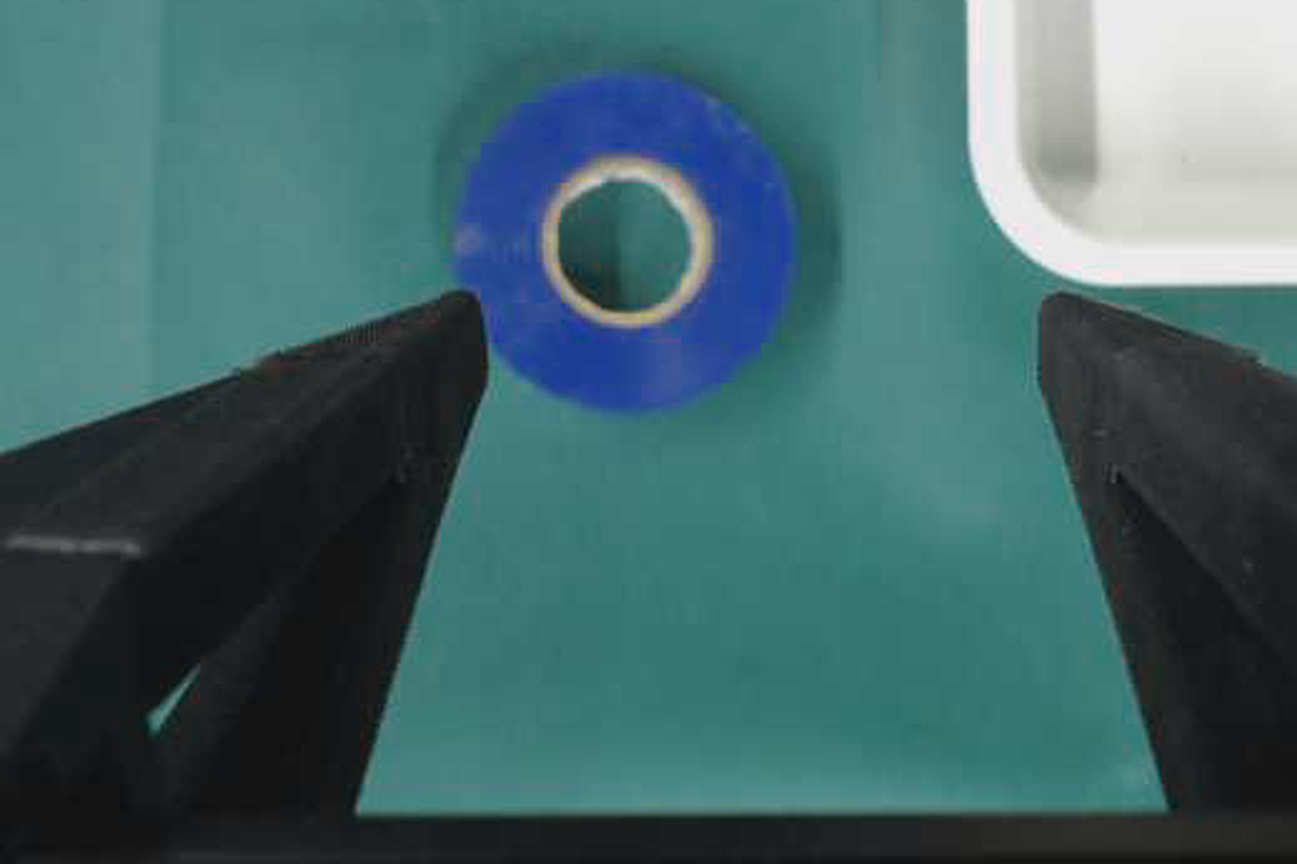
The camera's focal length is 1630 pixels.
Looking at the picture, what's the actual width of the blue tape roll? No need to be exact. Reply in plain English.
The real-world width of the blue tape roll is close to 3 inches.
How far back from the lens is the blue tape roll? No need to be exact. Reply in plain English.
The estimated depth of the blue tape roll from the camera is 14 inches.
